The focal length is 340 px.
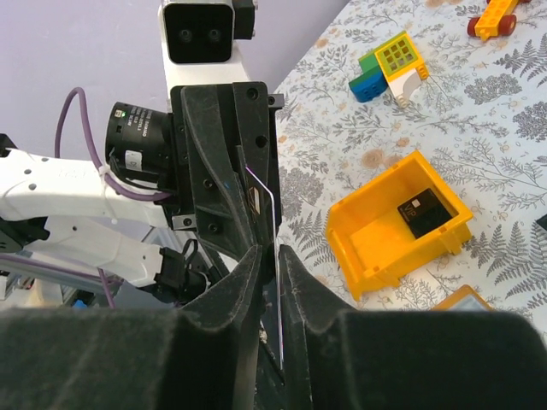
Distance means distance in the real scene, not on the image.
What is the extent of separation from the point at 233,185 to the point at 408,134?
459 millimetres

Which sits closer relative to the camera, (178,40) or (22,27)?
(178,40)

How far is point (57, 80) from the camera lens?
0.642 meters

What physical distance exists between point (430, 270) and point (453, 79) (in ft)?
1.064

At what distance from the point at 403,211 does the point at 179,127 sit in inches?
14.95

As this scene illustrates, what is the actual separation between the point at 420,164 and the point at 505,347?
0.435 meters

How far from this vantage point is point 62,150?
708 mm

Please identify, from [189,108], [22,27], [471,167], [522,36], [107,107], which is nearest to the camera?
[189,108]

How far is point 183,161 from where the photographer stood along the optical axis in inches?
8.76

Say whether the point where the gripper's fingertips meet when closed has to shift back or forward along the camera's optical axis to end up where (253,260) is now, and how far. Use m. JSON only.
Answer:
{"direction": "back", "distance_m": 0.027}

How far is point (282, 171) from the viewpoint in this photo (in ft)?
2.292

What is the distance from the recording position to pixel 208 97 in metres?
0.201

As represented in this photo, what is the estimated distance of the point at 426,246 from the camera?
0.392m

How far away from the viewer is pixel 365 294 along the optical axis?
1.584 feet

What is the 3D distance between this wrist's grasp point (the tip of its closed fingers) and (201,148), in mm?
80

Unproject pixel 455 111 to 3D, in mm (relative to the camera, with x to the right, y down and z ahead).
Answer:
(284, -151, 518)

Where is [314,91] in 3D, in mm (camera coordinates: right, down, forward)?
(90, -261, 748)

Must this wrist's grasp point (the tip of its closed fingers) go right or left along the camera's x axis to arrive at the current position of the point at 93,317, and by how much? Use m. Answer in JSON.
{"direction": "left", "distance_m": 0.017}

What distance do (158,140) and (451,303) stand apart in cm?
38.0

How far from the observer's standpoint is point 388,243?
0.492 meters

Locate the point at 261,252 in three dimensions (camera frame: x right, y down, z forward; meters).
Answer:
(-0.005, 0.018, 0.141)

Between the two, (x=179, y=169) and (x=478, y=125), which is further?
(x=478, y=125)

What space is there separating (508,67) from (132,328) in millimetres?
632

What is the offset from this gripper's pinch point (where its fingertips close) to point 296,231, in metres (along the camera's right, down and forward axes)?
(0.042, 0.021, 0.460)

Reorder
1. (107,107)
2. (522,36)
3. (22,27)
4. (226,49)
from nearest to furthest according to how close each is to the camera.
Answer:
(226,49) < (522,36) < (22,27) < (107,107)

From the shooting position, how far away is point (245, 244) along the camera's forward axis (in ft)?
0.550
